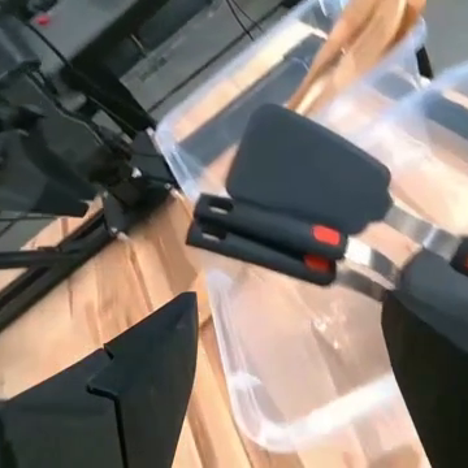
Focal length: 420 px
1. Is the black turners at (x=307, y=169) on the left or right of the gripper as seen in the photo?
right
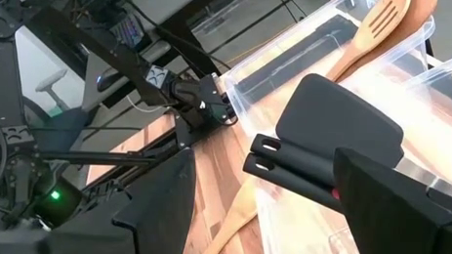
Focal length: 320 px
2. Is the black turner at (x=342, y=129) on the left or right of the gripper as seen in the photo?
right
